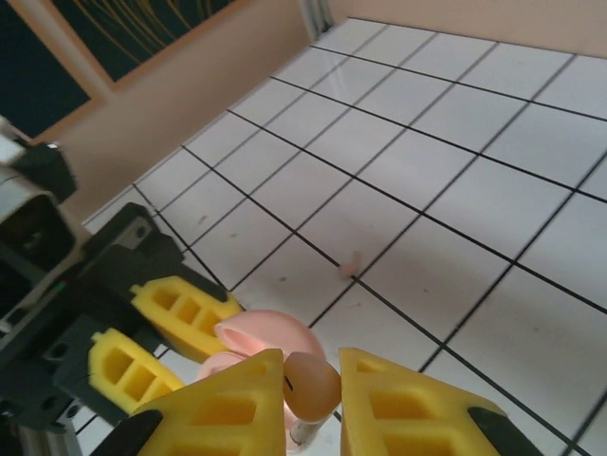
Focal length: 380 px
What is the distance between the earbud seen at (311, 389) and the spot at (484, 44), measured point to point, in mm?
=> 590 millimeters
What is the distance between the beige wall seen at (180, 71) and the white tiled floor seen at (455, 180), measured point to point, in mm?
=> 495 millimeters
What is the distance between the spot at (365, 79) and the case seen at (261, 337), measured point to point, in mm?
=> 525 millimeters
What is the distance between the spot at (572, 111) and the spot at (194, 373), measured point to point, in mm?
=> 486 millimeters
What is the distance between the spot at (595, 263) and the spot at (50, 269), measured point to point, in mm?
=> 376 millimeters
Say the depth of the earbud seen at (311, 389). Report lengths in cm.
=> 9.0 centimeters
